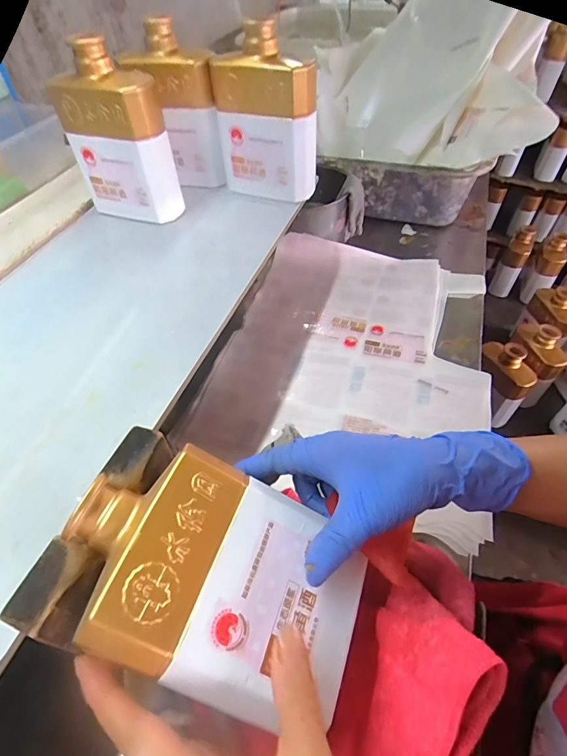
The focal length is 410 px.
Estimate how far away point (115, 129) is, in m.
0.417
